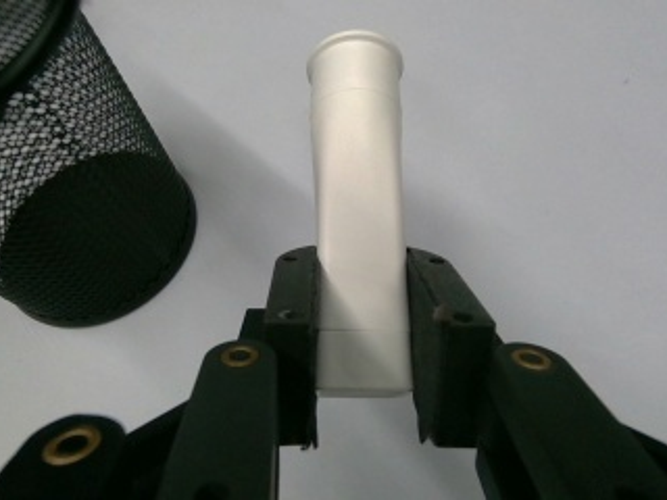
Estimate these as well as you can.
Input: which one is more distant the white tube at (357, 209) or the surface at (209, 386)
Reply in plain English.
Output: From the camera's viewpoint, the farther of the white tube at (357, 209) and the surface at (209, 386) is the white tube at (357, 209).
